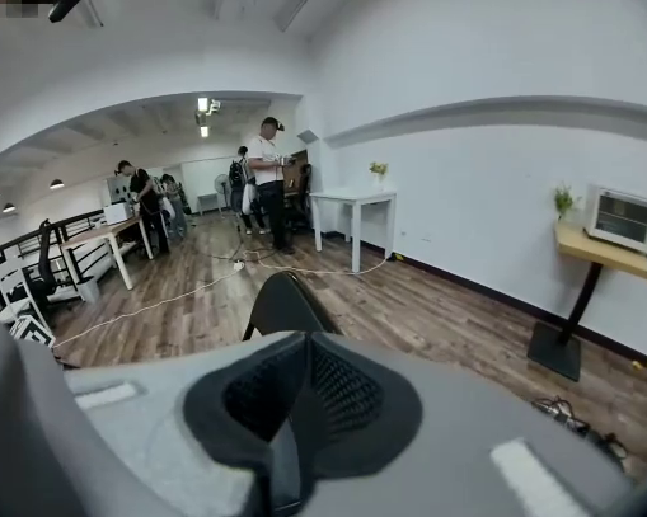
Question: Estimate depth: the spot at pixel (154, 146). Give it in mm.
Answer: Estimated at 4163mm.

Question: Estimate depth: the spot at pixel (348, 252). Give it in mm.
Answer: Estimated at 2512mm.

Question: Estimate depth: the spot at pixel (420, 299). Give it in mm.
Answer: Estimated at 1510mm.

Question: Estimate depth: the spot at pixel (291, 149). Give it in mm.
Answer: Estimated at 3502mm.

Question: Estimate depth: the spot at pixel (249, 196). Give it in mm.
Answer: Estimated at 2433mm.

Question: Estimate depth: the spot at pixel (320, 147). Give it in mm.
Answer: Estimated at 2517mm.

